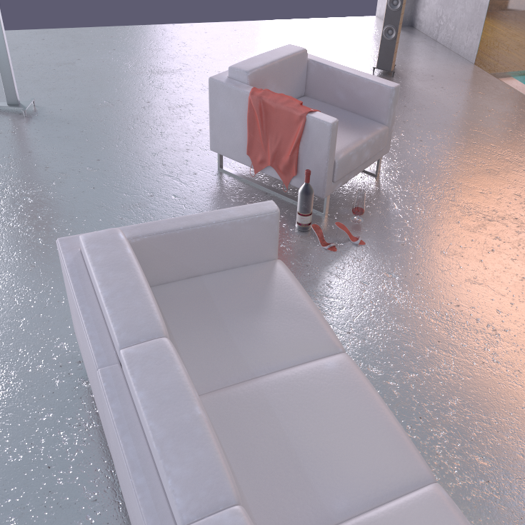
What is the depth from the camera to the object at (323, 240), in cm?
412.8
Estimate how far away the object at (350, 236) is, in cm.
420.9
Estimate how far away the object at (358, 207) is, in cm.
435.6
